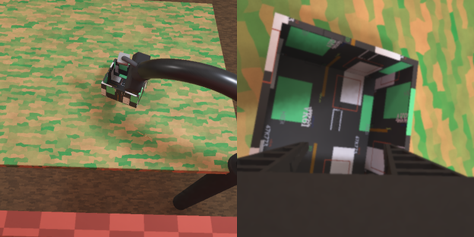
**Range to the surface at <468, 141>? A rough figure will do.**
Approximately 32 centimetres.

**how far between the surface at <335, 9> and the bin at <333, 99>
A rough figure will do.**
Approximately 10 centimetres.

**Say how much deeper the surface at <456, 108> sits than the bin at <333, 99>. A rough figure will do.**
Approximately 8 centimetres.

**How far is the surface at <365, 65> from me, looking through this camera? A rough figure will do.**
Approximately 21 centimetres.

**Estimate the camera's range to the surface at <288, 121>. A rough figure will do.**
Approximately 22 centimetres.

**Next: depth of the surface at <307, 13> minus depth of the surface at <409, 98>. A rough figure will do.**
Approximately 4 centimetres.

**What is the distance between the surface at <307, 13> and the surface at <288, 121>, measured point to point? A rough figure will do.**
Approximately 12 centimetres.

